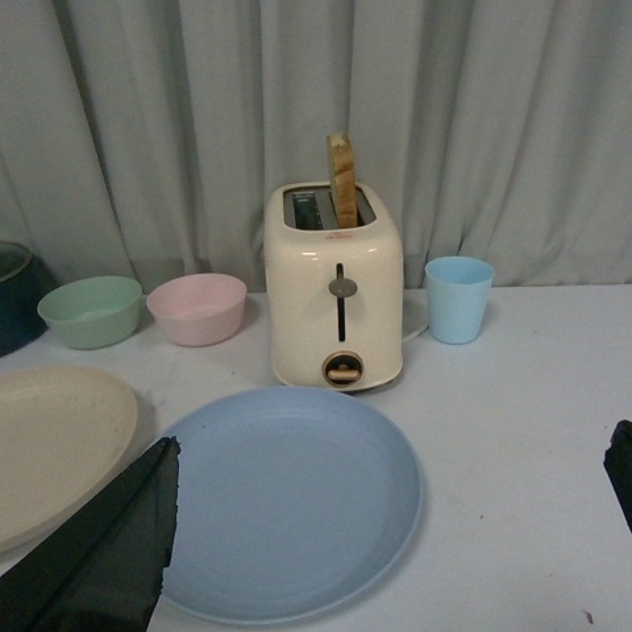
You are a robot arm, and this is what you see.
Question: How close are the fingertips to the blue plate at pixel column 300, row 493, distance-wise in inches? Number only.
Answer: 13.7

